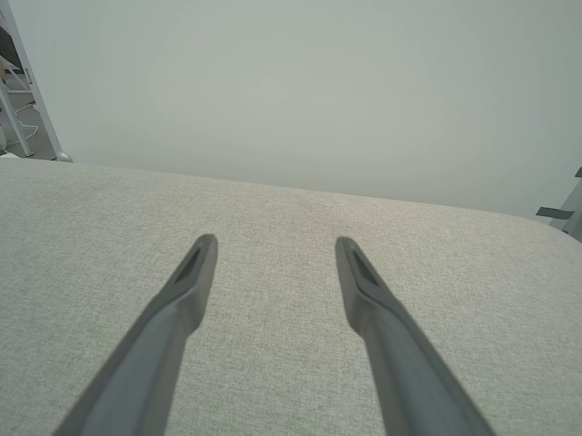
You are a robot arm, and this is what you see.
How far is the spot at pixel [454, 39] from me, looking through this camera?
17 in
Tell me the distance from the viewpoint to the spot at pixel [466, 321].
10 in
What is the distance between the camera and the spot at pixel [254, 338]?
9 in
